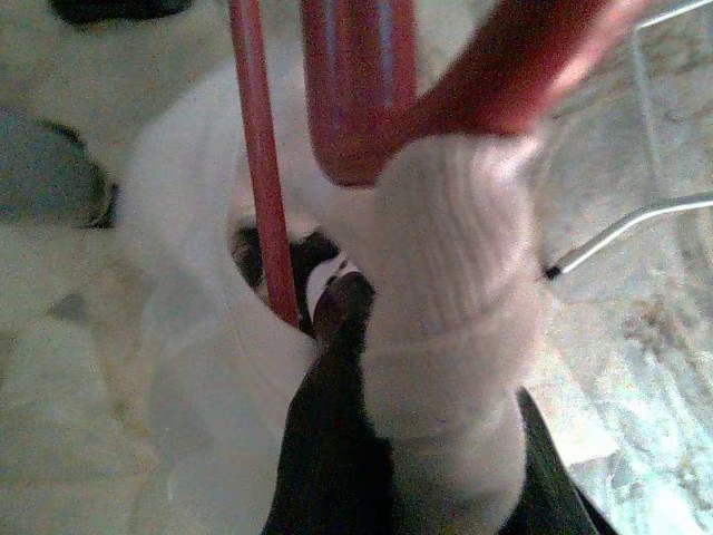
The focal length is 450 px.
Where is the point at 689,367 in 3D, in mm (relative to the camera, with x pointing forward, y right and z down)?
(1104, 813, 259)

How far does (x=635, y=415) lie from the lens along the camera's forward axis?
1.068m

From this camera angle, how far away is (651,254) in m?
1.028

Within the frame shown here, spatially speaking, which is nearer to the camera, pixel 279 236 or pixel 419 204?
pixel 419 204

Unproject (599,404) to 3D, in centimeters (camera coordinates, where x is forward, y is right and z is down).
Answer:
(102.9, 55.6, 32.5)

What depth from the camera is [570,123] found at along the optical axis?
930mm

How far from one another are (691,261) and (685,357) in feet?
0.768

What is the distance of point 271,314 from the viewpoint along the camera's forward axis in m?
0.112

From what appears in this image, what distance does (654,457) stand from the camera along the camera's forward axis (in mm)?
1105

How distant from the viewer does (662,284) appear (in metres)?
1.047

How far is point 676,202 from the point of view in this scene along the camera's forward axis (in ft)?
2.692

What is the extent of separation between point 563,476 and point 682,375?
1317 mm

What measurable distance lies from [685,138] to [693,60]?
16.8 centimetres

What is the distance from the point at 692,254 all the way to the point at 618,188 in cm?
28.0

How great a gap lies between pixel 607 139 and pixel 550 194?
0.184 m

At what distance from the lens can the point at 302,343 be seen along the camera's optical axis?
11.0 cm

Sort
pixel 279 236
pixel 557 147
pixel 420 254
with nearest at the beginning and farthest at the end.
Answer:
pixel 420 254 < pixel 279 236 < pixel 557 147

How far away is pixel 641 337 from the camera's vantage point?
1.045 meters

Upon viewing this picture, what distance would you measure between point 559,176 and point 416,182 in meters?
0.978

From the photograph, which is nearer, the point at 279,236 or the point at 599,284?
the point at 279,236

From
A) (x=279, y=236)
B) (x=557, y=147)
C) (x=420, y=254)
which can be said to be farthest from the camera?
(x=557, y=147)

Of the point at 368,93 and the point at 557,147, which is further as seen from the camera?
the point at 557,147

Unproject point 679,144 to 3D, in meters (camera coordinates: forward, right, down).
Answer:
(1.015, 0.724, -0.262)
